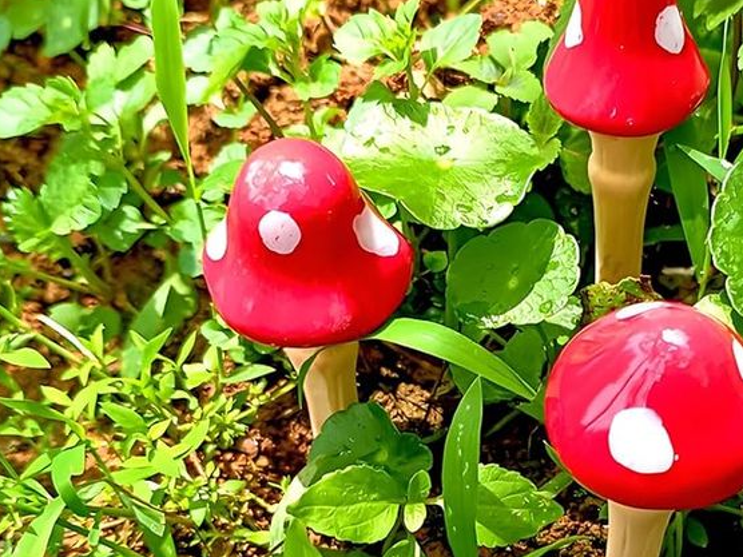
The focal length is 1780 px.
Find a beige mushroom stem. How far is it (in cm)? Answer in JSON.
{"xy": [620, 201], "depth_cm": 47.0}
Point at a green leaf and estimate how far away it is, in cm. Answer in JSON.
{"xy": [167, 46], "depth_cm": 47.6}
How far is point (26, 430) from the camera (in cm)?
51.2
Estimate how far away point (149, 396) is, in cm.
49.5
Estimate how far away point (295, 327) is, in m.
0.412
